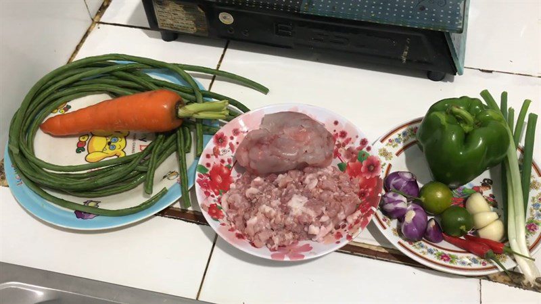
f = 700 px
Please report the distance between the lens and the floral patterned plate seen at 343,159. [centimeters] Somewhere near 76.3 centimeters.
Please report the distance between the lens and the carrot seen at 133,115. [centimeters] Somewhere near 78.3 centimeters.
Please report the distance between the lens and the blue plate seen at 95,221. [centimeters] Somewhere near 73.9 centimeters.
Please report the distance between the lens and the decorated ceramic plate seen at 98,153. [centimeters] Somewhere near 80.9 centimeters.
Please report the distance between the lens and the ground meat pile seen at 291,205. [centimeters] Somewhere near 70.8 centimeters.
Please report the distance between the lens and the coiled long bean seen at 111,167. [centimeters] Somewhere near 77.6 centimeters.
